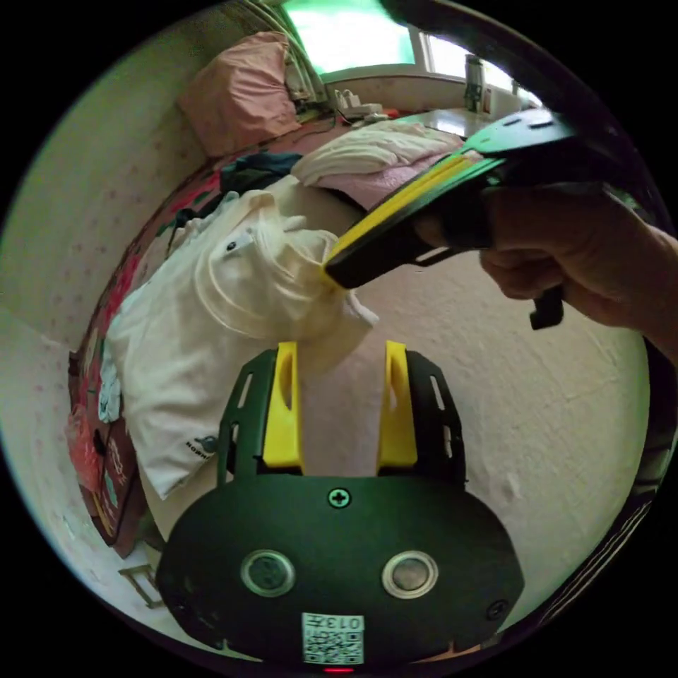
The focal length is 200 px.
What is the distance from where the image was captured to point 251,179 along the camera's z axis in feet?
1.429
